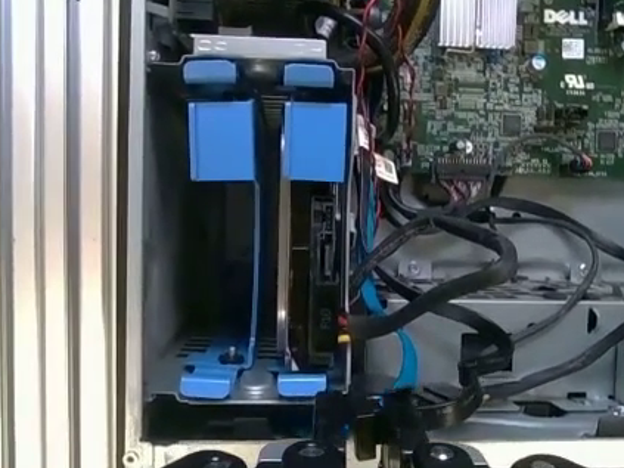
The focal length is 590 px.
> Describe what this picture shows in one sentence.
The picture looks down into an open computer case with a metal bay holding blue plastic brackets on the left, and a green circuit board and bundles of black cables on the right.
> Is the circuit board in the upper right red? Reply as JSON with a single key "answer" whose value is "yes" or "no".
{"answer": "no"}
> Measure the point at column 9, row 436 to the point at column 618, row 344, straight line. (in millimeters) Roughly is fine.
332 mm
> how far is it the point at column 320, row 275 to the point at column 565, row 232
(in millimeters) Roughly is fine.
214 mm
